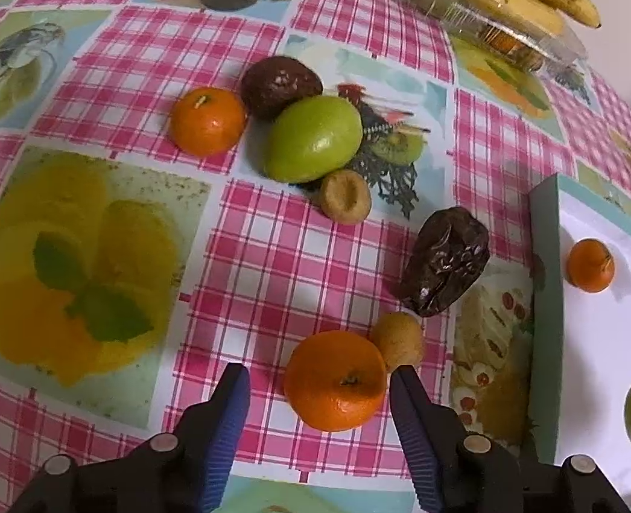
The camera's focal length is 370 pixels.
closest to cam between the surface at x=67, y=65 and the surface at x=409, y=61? surface at x=67, y=65
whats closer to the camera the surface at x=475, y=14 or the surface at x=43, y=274 surface at x=43, y=274
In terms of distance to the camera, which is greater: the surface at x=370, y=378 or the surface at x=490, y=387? surface at x=490, y=387
